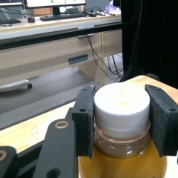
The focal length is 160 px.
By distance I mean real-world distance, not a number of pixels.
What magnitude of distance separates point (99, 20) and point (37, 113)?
1.048m

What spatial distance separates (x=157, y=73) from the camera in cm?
168.9

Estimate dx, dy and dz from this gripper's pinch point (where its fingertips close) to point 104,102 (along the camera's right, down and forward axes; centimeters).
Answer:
(-1.1, 0.0, -2.5)

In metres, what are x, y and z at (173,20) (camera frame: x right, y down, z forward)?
(0.723, -0.590, 1.316)

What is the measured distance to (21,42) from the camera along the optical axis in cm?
99.1

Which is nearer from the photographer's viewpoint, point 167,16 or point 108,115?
point 108,115

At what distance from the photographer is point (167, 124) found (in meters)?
0.071

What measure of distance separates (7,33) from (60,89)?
0.838m

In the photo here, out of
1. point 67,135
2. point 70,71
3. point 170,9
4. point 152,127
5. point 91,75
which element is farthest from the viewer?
point 70,71

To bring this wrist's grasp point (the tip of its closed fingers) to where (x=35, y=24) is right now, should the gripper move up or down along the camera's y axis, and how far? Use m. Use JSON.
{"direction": "up", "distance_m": 0.522}

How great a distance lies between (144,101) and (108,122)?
0.023m

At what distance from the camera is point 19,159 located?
0.065 metres

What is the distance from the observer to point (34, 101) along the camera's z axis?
1707mm

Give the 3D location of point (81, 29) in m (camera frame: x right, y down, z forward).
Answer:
(-0.053, -0.421, 1.157)

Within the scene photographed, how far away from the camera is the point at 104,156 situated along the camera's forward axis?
87mm

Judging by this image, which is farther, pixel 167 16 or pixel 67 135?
pixel 167 16

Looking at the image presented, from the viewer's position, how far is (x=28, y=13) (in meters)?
1.697

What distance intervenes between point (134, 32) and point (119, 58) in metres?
0.622

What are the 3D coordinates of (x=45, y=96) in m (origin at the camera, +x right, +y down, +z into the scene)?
(-0.459, 0.076, 1.773)

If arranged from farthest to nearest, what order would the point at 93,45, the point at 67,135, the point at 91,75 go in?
the point at 91,75 → the point at 93,45 → the point at 67,135

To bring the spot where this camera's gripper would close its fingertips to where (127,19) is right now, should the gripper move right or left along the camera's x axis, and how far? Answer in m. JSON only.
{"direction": "right", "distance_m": 0.318}

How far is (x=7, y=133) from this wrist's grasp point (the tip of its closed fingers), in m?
0.445

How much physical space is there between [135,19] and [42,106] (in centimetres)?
118.0

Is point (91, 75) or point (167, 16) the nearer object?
point (167, 16)

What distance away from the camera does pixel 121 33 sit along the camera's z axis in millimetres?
1750

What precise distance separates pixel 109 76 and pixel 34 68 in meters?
0.877

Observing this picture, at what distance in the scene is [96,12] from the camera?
174.9 cm
